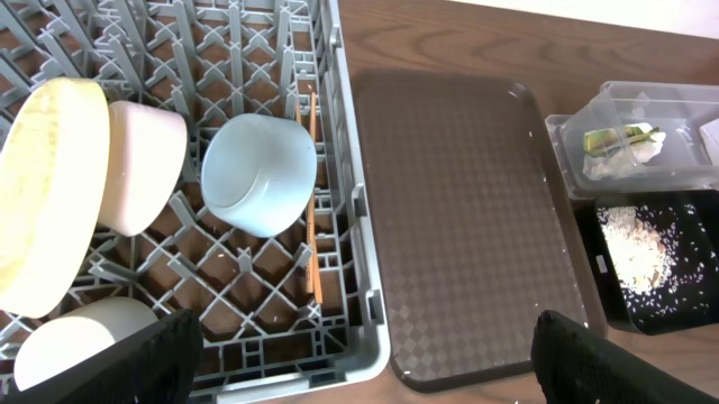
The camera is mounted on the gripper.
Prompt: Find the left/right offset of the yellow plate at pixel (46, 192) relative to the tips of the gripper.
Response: 19.4 centimeters left.

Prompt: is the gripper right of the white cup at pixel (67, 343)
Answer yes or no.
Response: Yes.

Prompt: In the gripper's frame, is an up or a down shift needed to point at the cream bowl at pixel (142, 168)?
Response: Down.

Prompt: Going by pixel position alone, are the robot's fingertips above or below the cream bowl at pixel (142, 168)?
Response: Below.

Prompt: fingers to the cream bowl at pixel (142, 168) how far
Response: 25.8 centimeters.

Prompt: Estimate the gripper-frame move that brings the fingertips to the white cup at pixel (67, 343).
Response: 19.6 centimeters left / 11.9 centimeters down / 10.4 centimeters forward.

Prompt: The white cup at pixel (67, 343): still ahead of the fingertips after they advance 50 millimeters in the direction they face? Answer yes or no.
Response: Yes.

